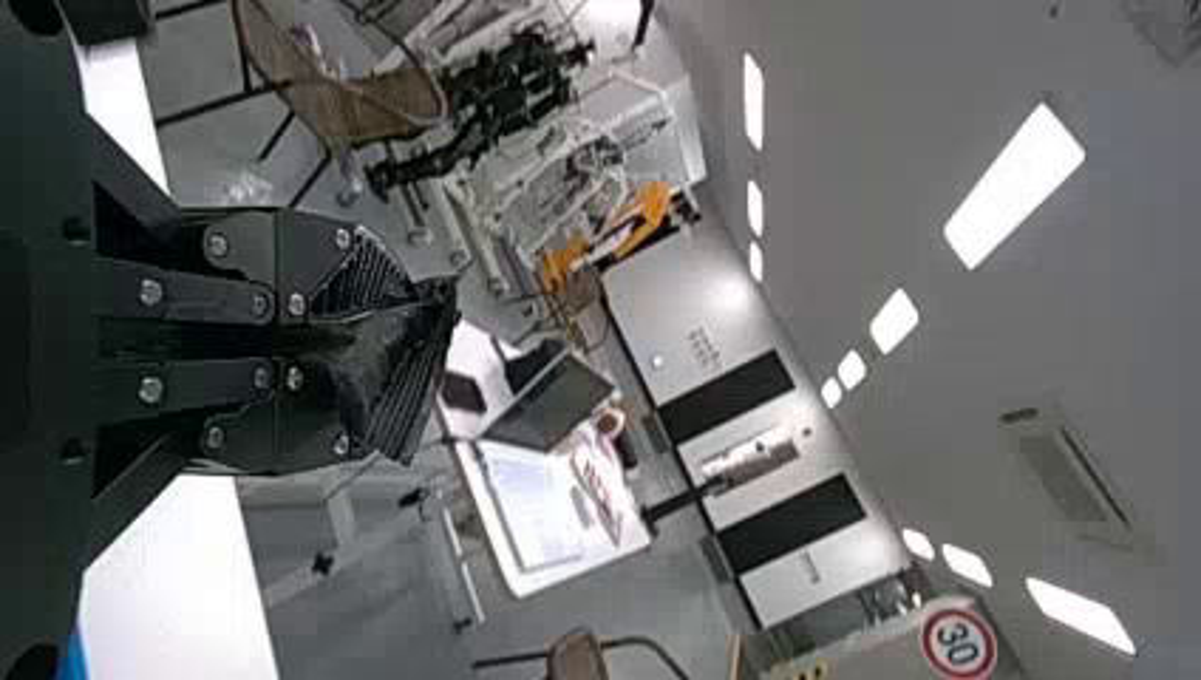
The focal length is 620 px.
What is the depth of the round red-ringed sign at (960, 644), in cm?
379.5
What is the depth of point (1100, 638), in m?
4.19
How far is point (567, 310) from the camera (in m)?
4.60
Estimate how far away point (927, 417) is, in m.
5.49
